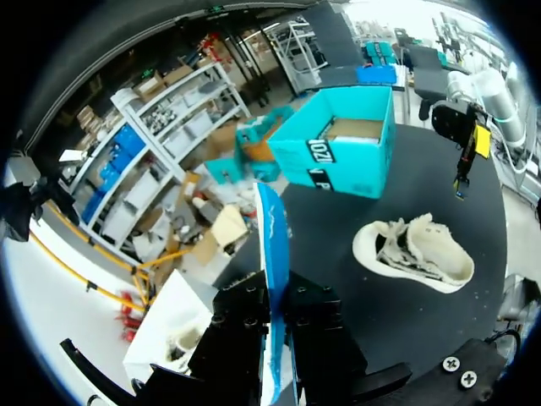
The camera sees point <265, 300> at a depth of 8.5 cm.
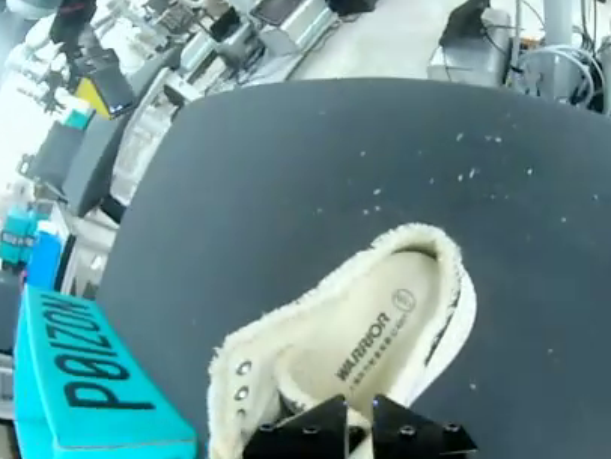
The camera sees point <202, 413> at a depth of 26.6 cm.
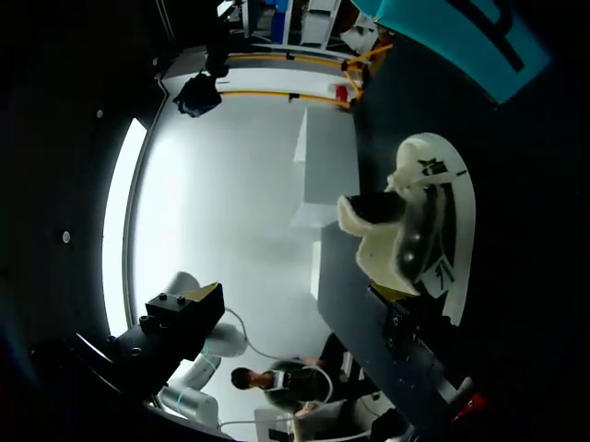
The camera sees the shoe at <420, 230> at a depth of 14.7 cm.
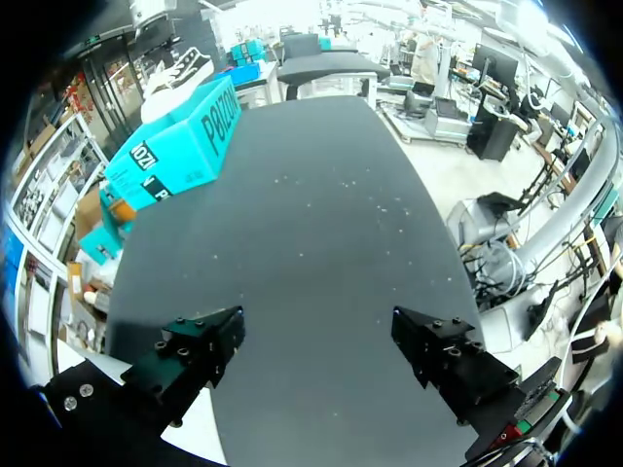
The camera sees the shoebox at <180, 145> at a depth of 29.2 cm.
